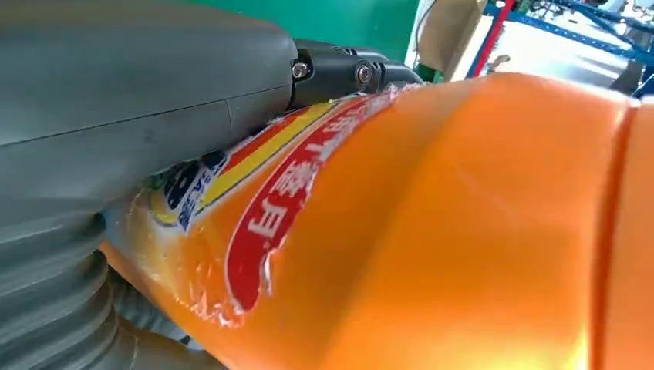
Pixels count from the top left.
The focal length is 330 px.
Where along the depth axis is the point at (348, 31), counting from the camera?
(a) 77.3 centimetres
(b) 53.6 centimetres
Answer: (b)
